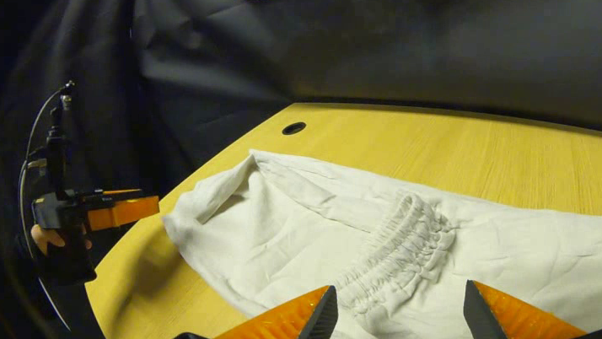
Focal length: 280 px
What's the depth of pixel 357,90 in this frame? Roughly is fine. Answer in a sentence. From where the picture was taken, pixel 357,90 is about 48 centimeters away.
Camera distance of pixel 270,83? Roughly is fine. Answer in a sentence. The distance between the lens and pixel 270,83 is 70 centimeters.
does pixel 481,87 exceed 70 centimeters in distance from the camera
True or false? False
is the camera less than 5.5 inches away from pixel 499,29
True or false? False
